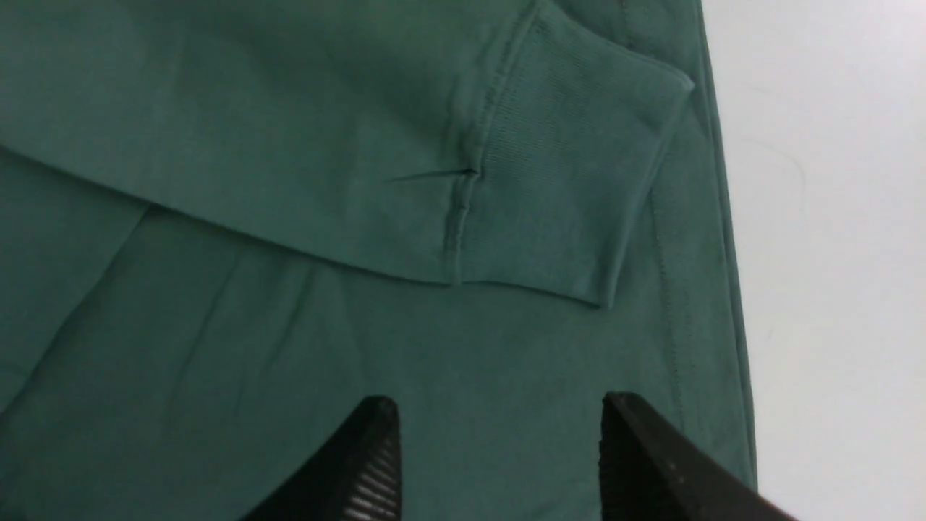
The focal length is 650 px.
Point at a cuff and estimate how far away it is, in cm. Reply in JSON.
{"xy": [593, 98], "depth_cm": 22.3}
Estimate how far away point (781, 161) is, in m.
0.221
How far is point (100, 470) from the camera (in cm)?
29.4
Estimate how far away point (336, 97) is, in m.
0.236
